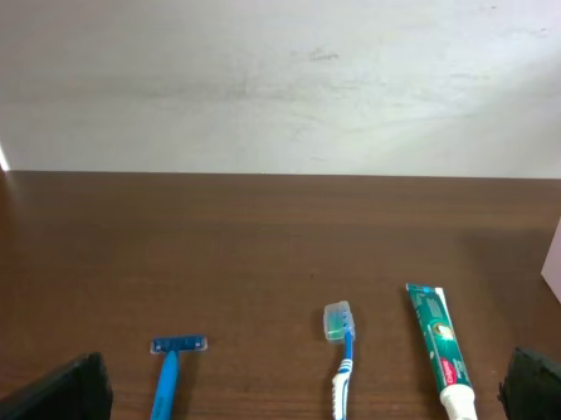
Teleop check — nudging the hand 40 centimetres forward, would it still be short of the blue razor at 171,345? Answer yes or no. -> no
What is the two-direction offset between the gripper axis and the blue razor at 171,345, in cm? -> left by 11.1 centimetres, down by 15.5 centimetres
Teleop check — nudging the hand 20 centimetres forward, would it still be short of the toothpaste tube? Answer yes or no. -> no
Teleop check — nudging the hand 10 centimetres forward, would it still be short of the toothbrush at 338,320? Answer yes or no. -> yes
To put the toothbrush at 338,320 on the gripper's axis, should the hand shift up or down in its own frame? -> down
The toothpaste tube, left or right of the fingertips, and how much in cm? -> right by 9.5 centimetres
